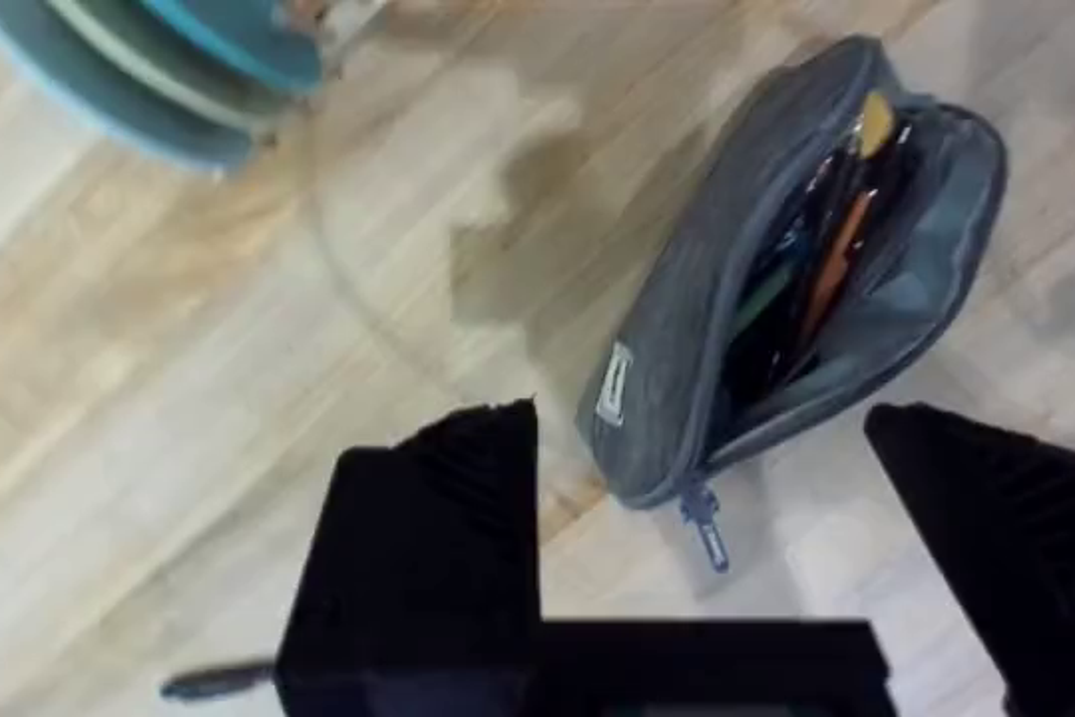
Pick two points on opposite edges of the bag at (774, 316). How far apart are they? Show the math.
Real size ~ 22.0 cm
Edge pixels: (642, 506), (927, 98)
Size in pixels = sqrt((927 - 642)**2 + (506 - 98)**2) = 498 px
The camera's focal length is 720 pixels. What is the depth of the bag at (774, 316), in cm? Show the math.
Distance from the camera = focal length * real size / size in pixels = 720 * 22.0 / 498 = 31.8 cm
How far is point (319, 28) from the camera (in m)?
0.332
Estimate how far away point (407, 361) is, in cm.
39.3
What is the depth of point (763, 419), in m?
0.308
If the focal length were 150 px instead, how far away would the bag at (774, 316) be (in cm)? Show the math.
Distance from the camera = focal length * real size / size in pixels = 150 * 22.0 / 498 = 6.6 cm
